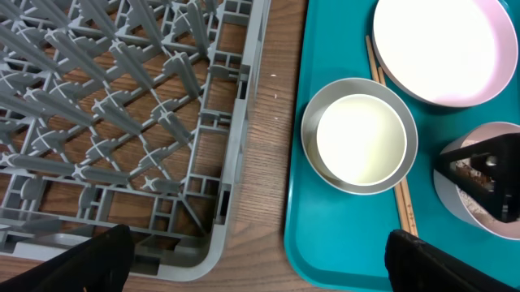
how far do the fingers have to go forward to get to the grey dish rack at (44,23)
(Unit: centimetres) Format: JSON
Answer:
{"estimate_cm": 24.7}
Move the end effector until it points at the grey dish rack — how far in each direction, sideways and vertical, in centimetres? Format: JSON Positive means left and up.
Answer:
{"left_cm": 23.9, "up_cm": 6.7}
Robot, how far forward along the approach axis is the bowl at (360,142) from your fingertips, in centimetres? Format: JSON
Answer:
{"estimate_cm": 12.8}
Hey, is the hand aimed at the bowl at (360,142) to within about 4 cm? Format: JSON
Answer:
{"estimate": false}
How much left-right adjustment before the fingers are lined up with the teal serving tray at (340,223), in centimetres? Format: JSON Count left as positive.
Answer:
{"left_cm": -8.8}
